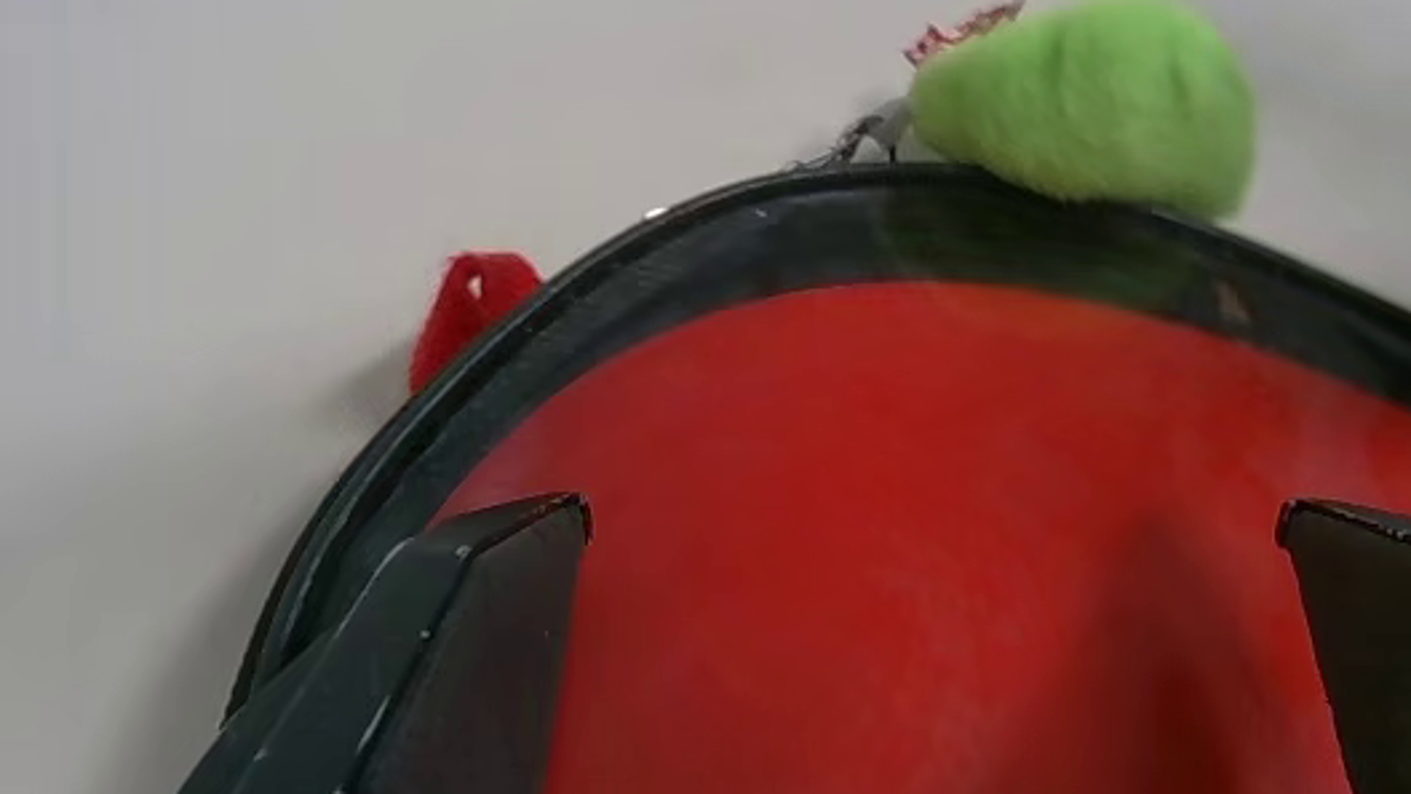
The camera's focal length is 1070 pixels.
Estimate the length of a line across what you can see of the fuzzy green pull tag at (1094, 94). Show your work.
Real span: about 5.2 cm
Opposite edges: (919, 69), (1258, 119)
Apparent span = sqrt((1258 - 919)^2 + (119 - 69)^2) = 343 px
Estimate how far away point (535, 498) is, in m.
0.11
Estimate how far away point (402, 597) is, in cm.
7.0
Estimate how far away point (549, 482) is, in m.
0.11
